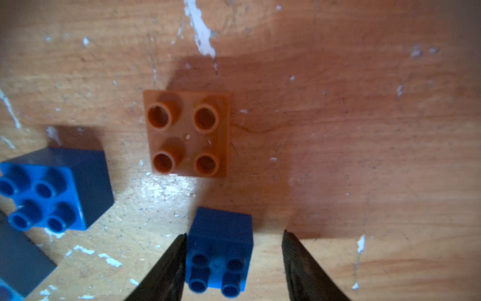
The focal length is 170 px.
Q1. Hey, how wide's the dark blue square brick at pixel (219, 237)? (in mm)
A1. It's about 30 millimeters across.

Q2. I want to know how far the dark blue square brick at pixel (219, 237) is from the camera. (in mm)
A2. Close to 79 millimeters.

